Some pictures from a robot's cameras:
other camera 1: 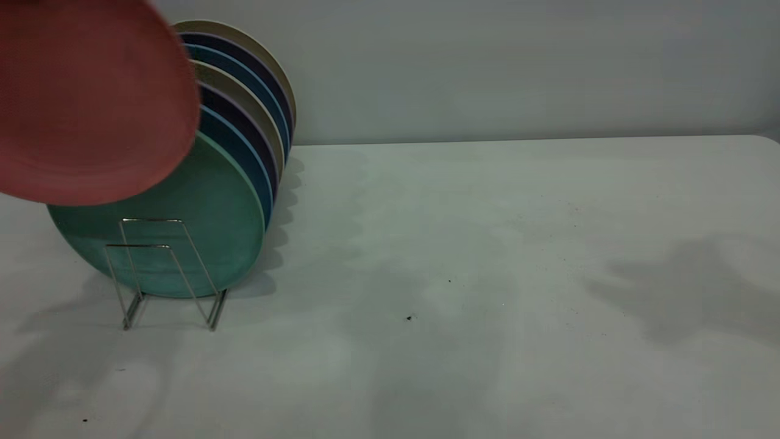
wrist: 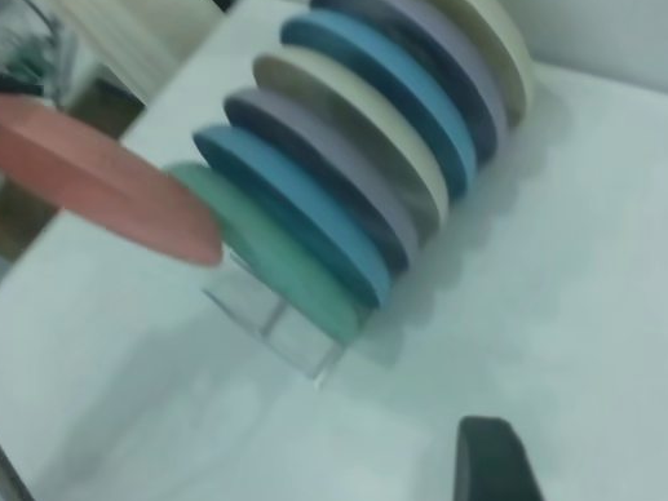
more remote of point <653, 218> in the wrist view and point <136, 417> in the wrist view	Point <136, 417> in the wrist view
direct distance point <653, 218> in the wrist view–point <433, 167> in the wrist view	6.6 inches
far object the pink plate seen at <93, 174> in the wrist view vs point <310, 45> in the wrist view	Point <310, 45> in the wrist view
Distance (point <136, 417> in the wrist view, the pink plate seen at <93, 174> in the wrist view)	14.4 inches
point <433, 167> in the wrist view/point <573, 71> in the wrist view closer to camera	Point <433, 167> in the wrist view
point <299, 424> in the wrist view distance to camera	25.5 inches
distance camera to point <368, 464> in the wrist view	23.5 inches
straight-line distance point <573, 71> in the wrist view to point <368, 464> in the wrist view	14.9 inches
